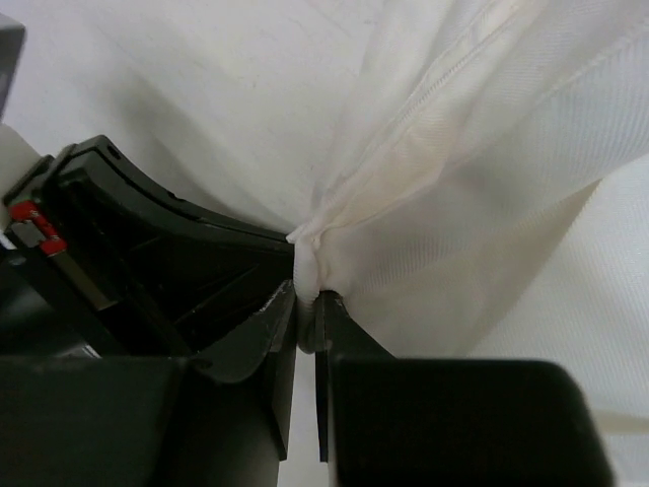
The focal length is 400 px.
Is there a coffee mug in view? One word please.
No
how far between the clothing at pixel (x=477, y=172) and the surface at (x=427, y=301)
Use a full sentence.
The Euclidean distance from the clothing at pixel (x=477, y=172) to the surface at (x=427, y=301) measures 2.5 in.
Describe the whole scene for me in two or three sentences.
This is a close-up from a wrist or hand-held gripper camera, with dark jaws coming in from the left and bottom. The jaws are closed on a bunched piece of white cloth that has visible seams and spreads out to the right. The background is a plain whitish surface with a soft shadow on it.
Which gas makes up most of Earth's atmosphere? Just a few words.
Nitrogen, about 78 percent
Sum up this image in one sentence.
A black gripper is pinching a fold of thin white fabric above a plain white surface.
